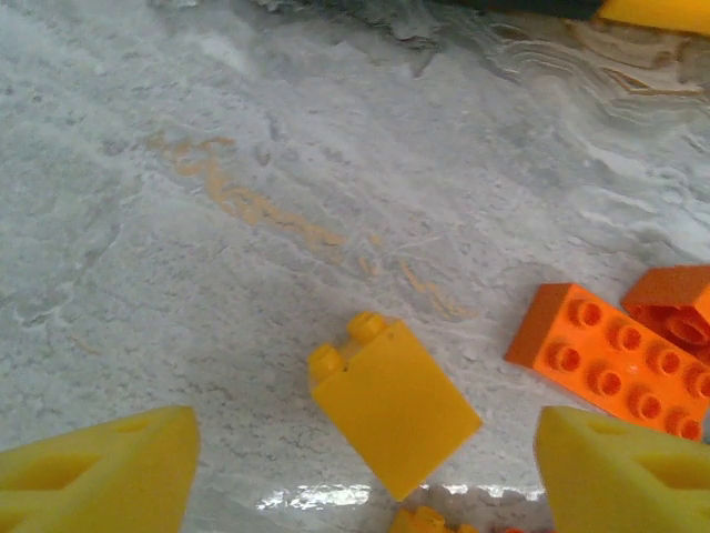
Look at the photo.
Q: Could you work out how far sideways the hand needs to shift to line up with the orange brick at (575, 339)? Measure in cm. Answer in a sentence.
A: The horizontal offset in the image from the tool tip to the orange brick at (575, 339) is 6.7 centimeters to the right.
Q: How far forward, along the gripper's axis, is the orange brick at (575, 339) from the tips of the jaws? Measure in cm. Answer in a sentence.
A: Along where the gripper points, the separation between its tips and the orange brick at (575, 339) is 4.8 centimeters.
